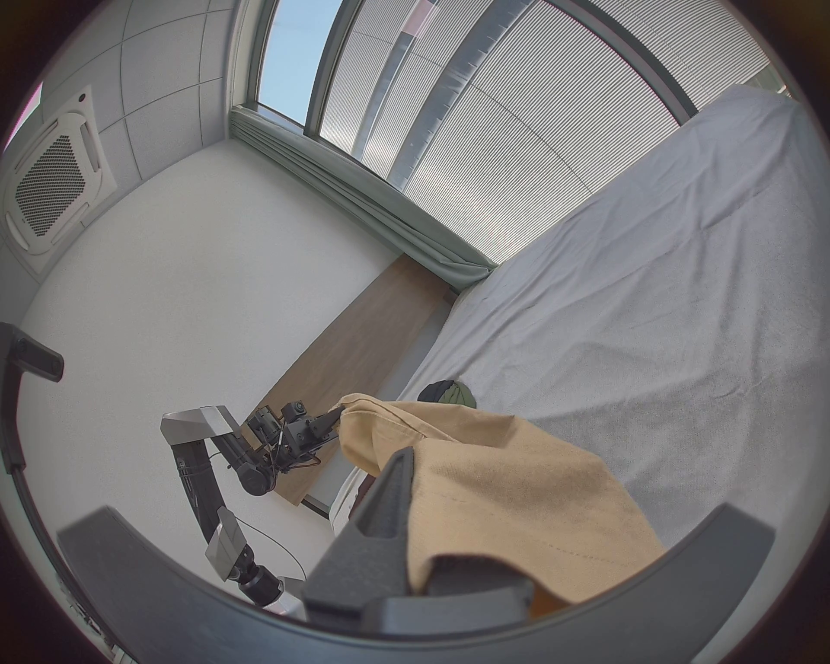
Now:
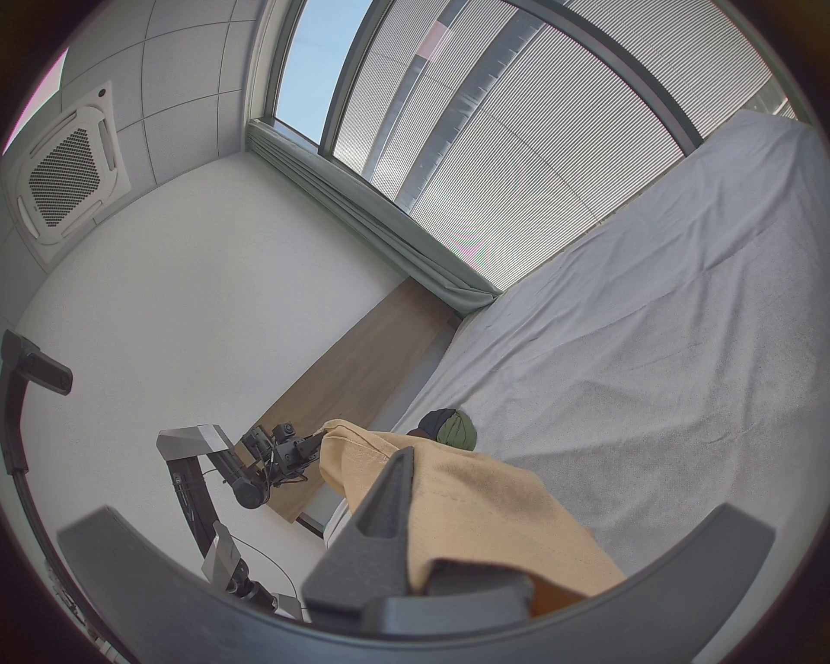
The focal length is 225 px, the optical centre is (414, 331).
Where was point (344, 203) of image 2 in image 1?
[333, 182]
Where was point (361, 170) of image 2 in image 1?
[350, 150]
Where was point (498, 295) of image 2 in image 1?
[494, 268]
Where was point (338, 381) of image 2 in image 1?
[336, 361]
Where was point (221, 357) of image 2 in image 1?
[217, 344]
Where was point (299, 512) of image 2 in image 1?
[304, 494]
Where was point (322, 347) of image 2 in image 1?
[317, 328]
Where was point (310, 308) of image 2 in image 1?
[304, 289]
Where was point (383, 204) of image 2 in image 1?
[374, 181]
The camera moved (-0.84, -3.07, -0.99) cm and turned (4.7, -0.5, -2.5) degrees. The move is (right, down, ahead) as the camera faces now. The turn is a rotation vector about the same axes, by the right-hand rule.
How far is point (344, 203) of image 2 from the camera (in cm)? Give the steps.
In image 1: (333, 182)
Lens distortion: too large to triangulate
Depth ≈ 132.9 cm
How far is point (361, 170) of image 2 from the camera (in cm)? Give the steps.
In image 1: (350, 150)
Lens distortion: too large to triangulate
Depth ≈ 130.6 cm
